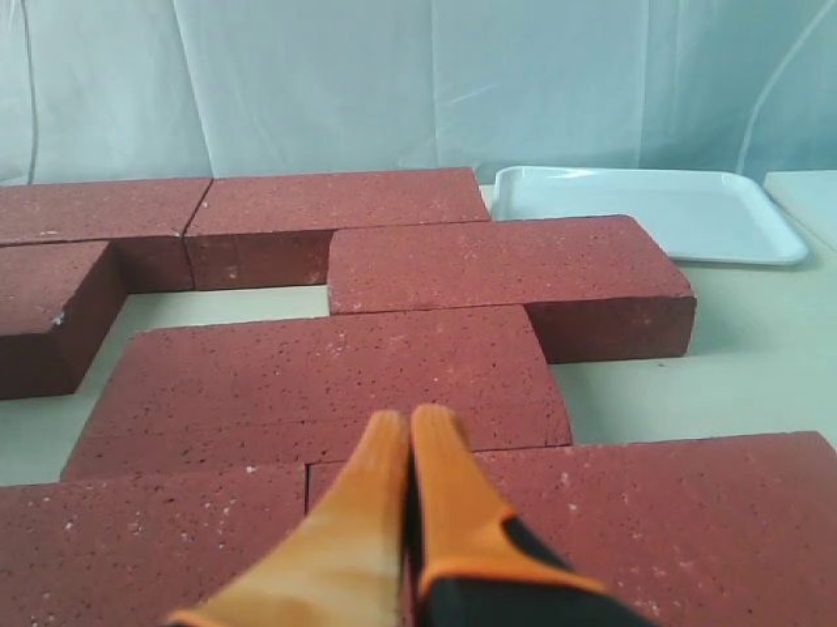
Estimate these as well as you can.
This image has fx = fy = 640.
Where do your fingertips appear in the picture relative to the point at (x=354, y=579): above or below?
above
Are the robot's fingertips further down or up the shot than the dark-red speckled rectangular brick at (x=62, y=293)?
down
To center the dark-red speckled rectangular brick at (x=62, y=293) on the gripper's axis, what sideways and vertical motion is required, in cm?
left: 22.9, down: 8.2
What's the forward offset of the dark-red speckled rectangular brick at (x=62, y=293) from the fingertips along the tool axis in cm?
30.1
